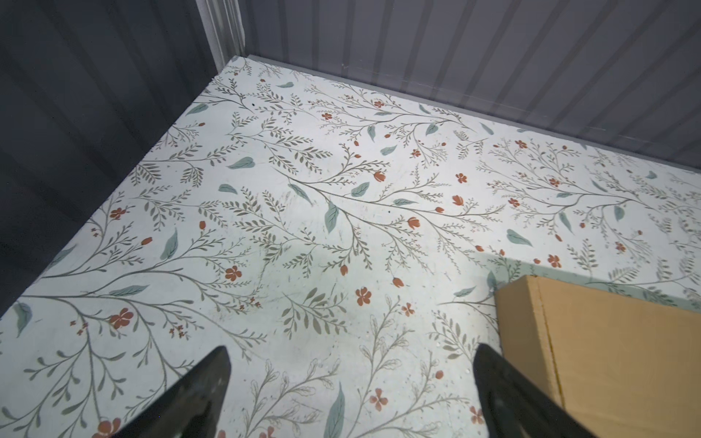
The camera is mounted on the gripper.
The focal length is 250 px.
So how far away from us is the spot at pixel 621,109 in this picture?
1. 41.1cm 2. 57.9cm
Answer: 1.
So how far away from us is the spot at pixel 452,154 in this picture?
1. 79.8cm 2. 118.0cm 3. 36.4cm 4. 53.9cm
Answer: 3.
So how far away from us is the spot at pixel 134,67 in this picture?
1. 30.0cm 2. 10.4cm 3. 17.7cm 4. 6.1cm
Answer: 1.
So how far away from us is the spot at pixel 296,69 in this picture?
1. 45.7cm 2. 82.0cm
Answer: 1.
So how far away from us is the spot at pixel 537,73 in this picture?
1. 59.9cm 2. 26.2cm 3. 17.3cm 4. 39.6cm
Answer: 4.
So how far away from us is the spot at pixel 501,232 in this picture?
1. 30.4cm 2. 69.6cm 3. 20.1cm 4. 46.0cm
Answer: 1.
